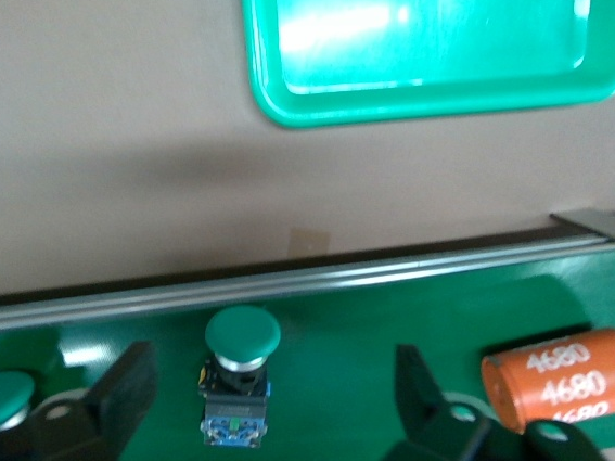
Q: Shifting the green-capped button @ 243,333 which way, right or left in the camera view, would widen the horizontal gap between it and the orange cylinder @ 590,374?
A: left
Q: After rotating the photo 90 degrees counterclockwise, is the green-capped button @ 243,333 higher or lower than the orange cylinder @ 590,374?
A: lower
